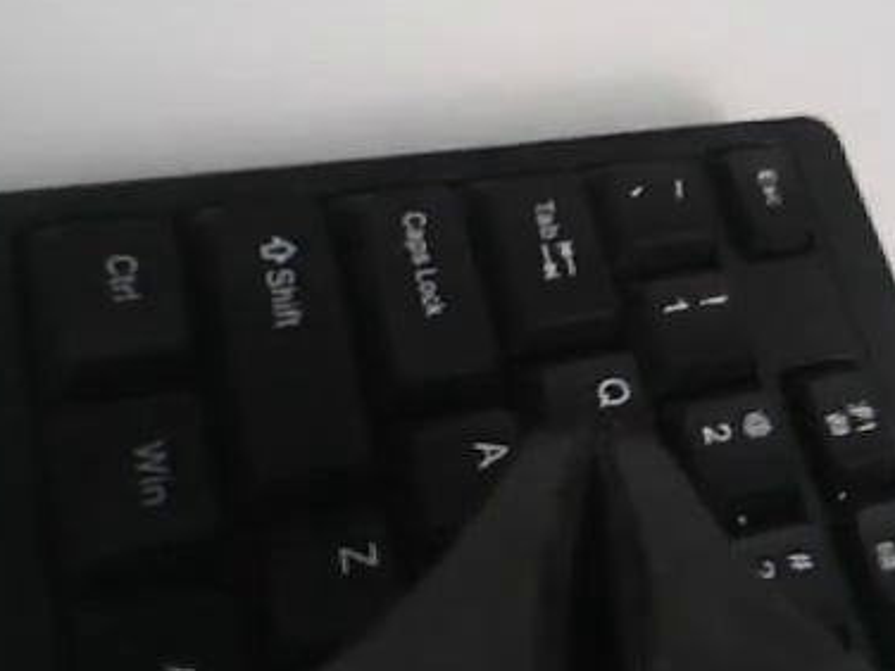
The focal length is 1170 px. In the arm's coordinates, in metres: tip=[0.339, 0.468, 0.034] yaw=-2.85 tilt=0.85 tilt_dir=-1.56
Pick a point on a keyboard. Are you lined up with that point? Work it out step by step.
Keyboard: at (198, 412)
Spot straight below the gripper: (475, 630)
Error right in the image ≈ -0.040 m
Error up in the image ≈ 0.020 m
Image right, in the arm's axes = (cos(yaw), sin(yaw)) = (cos(-2.85), sin(-2.85)) = (-0.958, -0.287)
Image up, in the arm's axes = (-sin(yaw), cos(yaw)) = (0.287, -0.958)
Move = error right × image right + error up × image up = -0.040 × (-0.958, -0.287) + 0.020 × (0.287, -0.958) = (0.044, -0.008) m
Goal = tip + move = (0.339, 0.468) + (0.044, -0.008) = (0.383, 0.460) m
Distance to move = √(0.044² + (-0.008)²) = 0.045 m
Lined up (within 0.02 m)? 0.045 ≥ 0.02, so no
